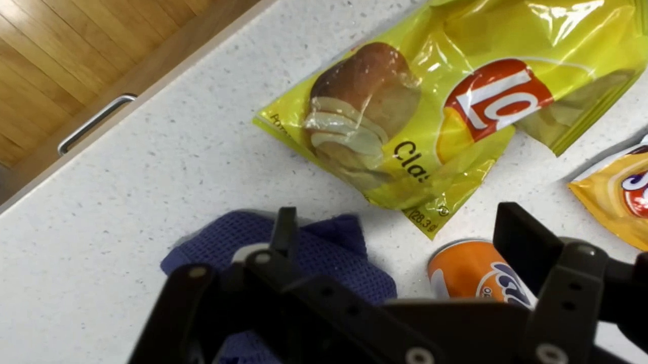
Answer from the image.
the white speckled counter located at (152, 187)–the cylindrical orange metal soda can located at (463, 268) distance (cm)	20
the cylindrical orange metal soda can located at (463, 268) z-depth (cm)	24
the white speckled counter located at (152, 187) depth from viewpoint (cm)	22
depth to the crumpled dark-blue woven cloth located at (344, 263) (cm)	23
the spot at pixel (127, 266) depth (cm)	27
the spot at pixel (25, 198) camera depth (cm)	23
